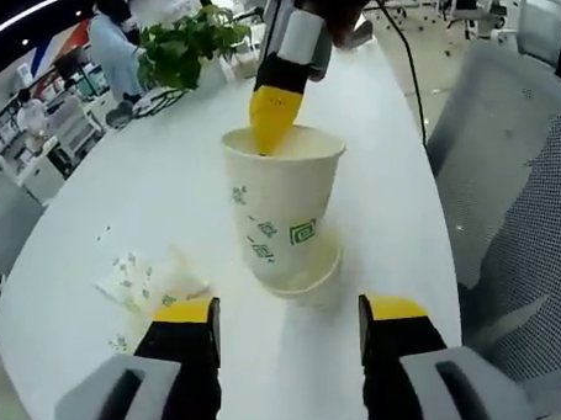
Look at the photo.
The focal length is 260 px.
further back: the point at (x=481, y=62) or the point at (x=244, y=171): The point at (x=481, y=62).
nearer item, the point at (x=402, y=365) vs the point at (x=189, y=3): The point at (x=402, y=365).
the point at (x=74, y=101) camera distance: 203.7 centimeters.
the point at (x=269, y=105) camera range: 15.8 centimeters.
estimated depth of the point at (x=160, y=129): 72.6 centimeters.
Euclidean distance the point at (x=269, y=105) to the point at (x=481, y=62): 30.0 centimeters.
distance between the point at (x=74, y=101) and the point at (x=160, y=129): 250.2 centimeters.
